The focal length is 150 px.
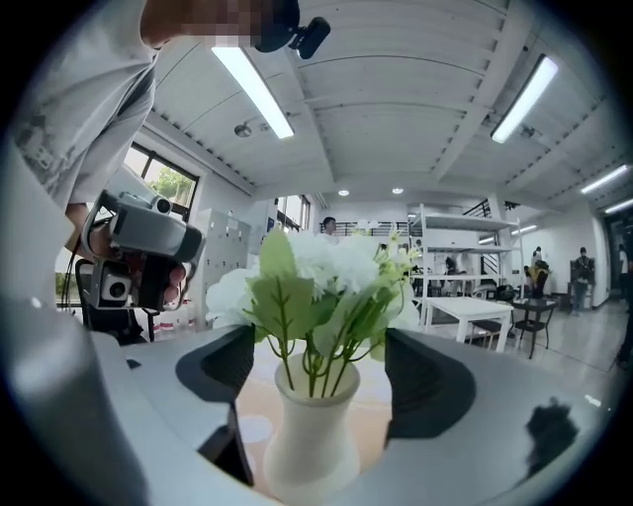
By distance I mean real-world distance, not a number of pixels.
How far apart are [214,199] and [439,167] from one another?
406.5cm

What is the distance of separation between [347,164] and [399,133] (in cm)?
102.3

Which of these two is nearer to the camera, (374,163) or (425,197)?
(374,163)

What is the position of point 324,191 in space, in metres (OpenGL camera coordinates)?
(0.125, 1.240, -2.815)

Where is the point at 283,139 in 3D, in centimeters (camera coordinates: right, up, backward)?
(-52.9, 171.7, -189.4)

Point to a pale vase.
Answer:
[307, 439]

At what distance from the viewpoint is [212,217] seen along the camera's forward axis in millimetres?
1935

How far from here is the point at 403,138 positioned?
1.650 meters

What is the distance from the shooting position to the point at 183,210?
2.005m

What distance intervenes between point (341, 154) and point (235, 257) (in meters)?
2.506

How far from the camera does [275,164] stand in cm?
249.6

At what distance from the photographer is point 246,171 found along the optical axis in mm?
2659

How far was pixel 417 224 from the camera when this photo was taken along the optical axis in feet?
7.191

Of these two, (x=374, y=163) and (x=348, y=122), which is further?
(x=374, y=163)

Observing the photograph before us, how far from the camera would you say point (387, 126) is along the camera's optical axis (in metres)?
1.497

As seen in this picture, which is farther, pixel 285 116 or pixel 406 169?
pixel 406 169

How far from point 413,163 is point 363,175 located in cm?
94.4

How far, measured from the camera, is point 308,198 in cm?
526.6
